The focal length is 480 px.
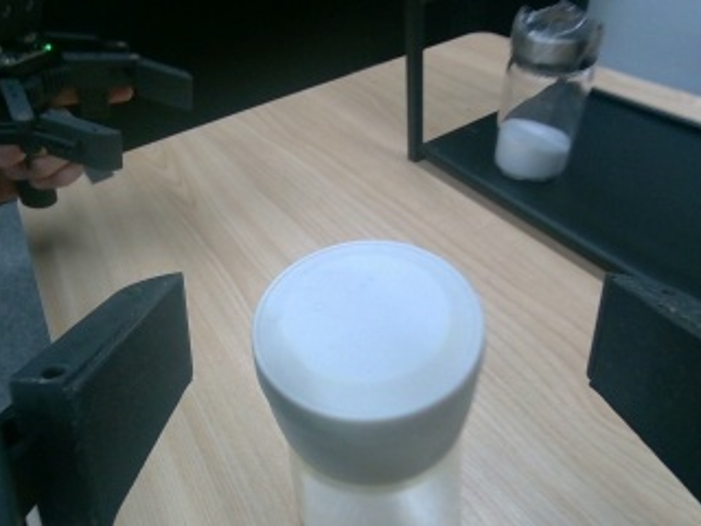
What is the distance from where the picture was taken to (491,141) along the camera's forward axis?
457mm

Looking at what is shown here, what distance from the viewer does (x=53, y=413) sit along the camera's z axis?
0.06 meters

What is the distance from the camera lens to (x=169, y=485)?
0.796 feet

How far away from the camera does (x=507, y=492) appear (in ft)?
0.74

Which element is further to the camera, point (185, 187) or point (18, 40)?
point (185, 187)

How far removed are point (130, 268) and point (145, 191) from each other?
11.0cm

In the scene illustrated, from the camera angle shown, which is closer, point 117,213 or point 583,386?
point 583,386

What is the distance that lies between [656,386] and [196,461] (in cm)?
23.1

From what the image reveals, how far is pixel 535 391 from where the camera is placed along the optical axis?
0.866ft

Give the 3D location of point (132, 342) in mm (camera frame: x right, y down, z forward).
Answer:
(-34, 12, 73)

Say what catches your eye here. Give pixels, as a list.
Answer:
- white-capped jar (369, 351)

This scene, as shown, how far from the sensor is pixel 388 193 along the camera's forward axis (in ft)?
1.38

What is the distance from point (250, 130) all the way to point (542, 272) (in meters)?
0.35

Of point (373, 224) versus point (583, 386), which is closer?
point (583, 386)

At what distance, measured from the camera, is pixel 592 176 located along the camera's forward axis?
15.66 inches

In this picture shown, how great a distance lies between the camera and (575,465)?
0.23m

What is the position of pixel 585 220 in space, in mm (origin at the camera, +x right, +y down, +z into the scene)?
(175, -32, 354)

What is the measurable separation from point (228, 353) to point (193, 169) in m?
0.25
